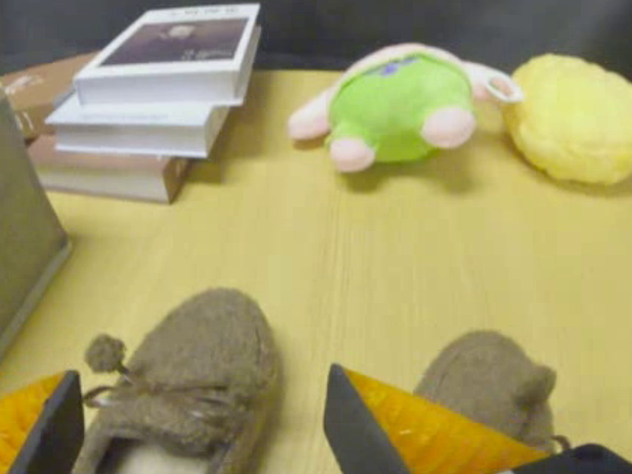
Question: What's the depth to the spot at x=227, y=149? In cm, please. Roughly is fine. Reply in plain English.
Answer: From the lens, the spot at x=227, y=149 is about 51 cm away.

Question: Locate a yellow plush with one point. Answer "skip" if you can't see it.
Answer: x=584, y=119

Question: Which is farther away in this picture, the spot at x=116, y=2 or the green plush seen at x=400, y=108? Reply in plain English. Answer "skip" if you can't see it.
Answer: Ranking the spot at x=116, y=2 and the green plush seen at x=400, y=108 by depth, the farther comes out as the spot at x=116, y=2.

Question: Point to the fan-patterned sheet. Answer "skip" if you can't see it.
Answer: skip

